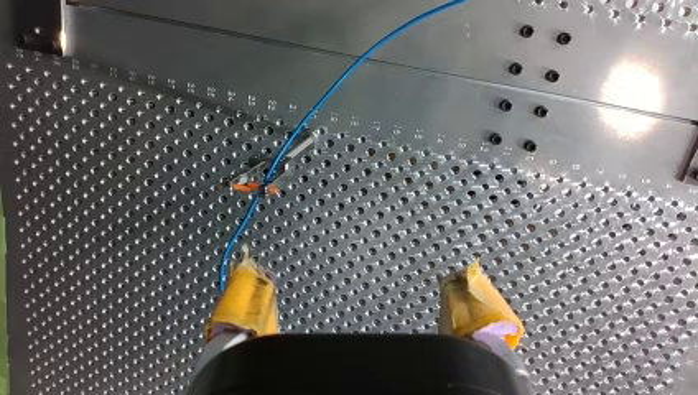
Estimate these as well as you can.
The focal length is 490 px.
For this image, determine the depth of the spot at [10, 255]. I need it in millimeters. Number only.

576

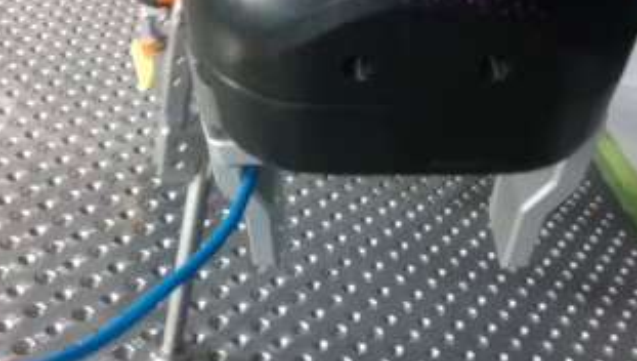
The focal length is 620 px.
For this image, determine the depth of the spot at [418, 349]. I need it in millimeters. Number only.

313

